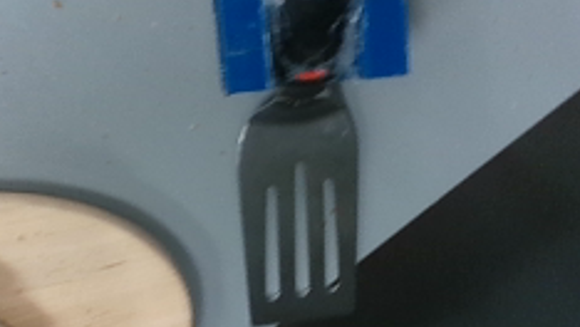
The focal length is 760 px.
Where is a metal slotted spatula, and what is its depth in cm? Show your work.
Position in the image: (298, 147)
Edges: (254, 114), (349, 115)
Size in pixels = √((349 − 254)² + (115 − 114)²) = 95 px
Physical size ≈ 3.2 cm
Depth = focal length × physical size / size in pixels = 760 × 3.2 / 95 = 25.6 cm
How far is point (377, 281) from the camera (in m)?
0.504
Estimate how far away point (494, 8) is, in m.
0.252
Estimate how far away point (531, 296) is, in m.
0.427
